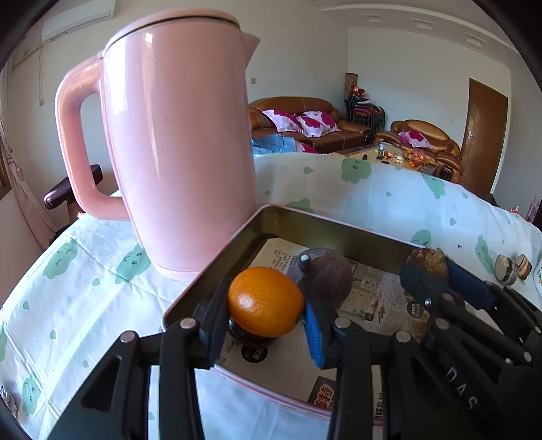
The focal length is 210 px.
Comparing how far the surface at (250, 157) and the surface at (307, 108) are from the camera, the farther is the surface at (307, 108).
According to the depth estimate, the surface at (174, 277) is 188 mm from the camera.
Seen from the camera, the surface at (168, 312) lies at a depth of 109 mm.
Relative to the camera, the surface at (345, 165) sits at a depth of 267 mm.
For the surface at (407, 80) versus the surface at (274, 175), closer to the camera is the surface at (274, 175).
